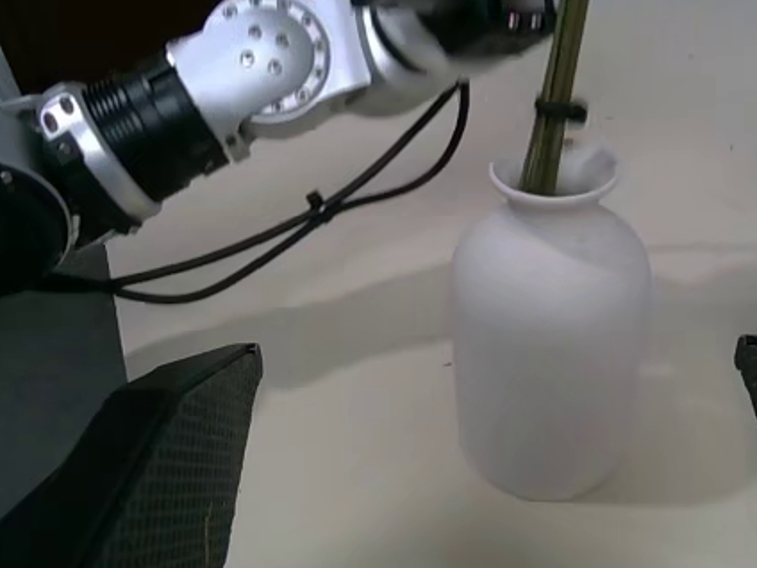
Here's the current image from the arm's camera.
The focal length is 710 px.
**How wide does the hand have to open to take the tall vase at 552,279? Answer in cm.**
Around 6.9 centimeters across.

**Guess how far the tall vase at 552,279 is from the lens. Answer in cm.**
Estimated at 23.5 centimeters.

